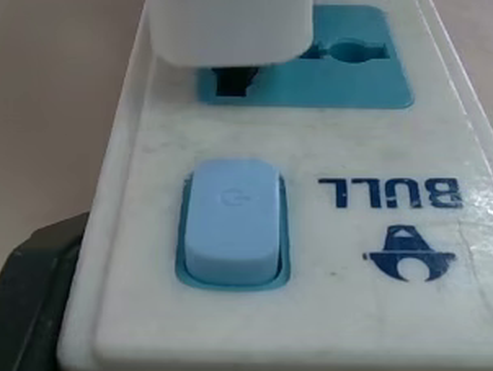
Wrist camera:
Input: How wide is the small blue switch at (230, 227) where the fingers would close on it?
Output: 1.1 cm
